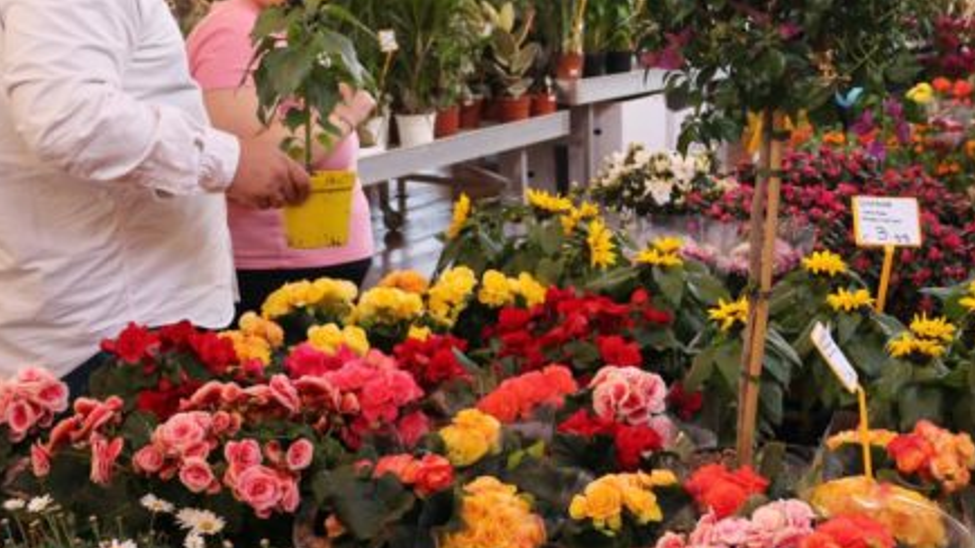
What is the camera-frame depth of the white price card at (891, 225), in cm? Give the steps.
Edges: (852, 222), (921, 222)
True size across the view ≈ 11.2 cm
Apparent size = 921 − 852 = 69 px
Focal length ≈ 1530 px
Distance from the camera = focal length × true size ÷ apparent size = 1530 × 11.2 ÷ 69 = 248.3 cm
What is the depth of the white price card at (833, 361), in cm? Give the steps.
Edges: (813, 324), (857, 393)
True size across the view ≈ 10.2 cm
Apparent size = √((857 − 813)² + (393 − 324)²) = 82 px
Distance from the camera = focal length × true size ÷ apparent size = 1530 × 10.2 ÷ 82 = 190.3 cm
